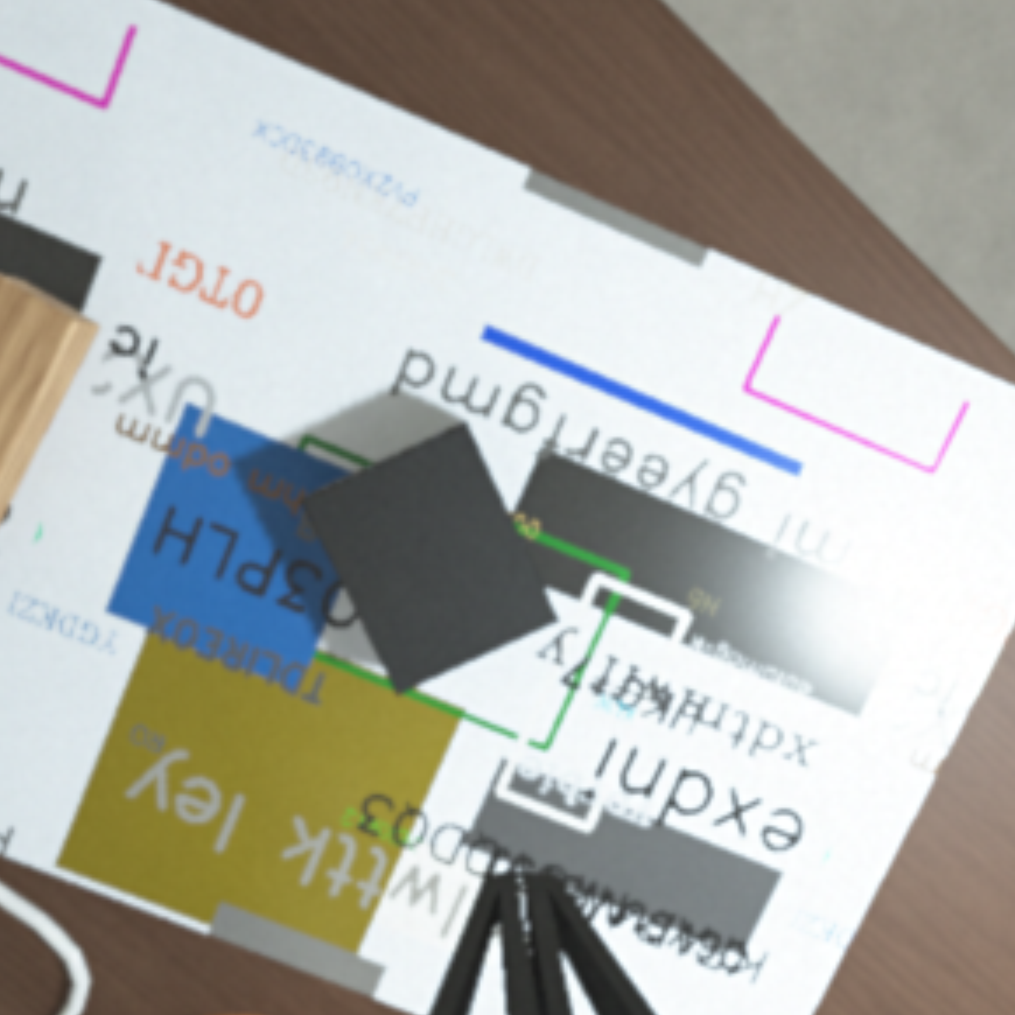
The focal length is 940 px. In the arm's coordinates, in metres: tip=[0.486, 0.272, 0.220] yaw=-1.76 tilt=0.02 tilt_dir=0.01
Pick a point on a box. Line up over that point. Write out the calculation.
Box: at (432, 558)
Spot straight below the gripper: (476, 563)
Offset right in the picture ≈ -0.016 m
Offset up in the picture ≈ 0.002 m
Picture right, in the arm's axes = (cos(yaw), sin(yaw)) = (cos(-1.76), sin(-1.76)) = (-0.188, -0.982)
Picture up, in the arm's axes = (-sin(yaw), cos(yaw)) = (0.982, -0.188)
Move = offset right · picture right + offset up · picture up = -0.016 · (-0.188, -0.982) + 0.002 · (0.982, -0.188) = (0.005, 0.015) m
New position = tip + move = (0.486, 0.272) + (0.005, 0.015) = (0.491, 0.287) m
Distance to move = √(0.005² + 0.015²) = 0.016 m
Lined up before moving (within 0.02 m)? 0.016 < 0.02, so yes
